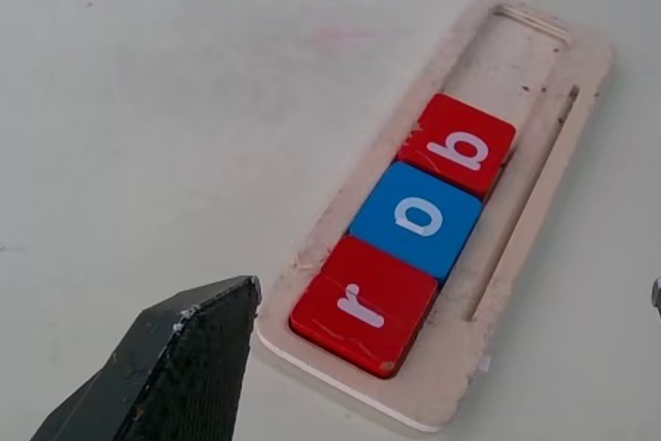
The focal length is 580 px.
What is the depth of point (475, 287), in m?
0.166
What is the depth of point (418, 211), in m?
0.168
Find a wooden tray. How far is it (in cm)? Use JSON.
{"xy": [531, 69], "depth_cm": 21.6}
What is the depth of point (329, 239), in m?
0.166
